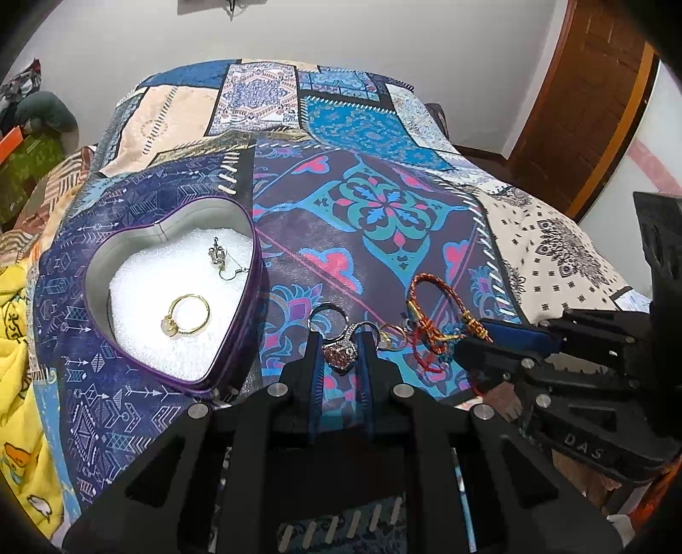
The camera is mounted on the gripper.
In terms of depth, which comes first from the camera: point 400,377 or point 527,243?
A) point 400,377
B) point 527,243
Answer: A
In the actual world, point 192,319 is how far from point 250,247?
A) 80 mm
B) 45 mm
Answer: B
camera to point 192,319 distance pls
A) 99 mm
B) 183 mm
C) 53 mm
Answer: A
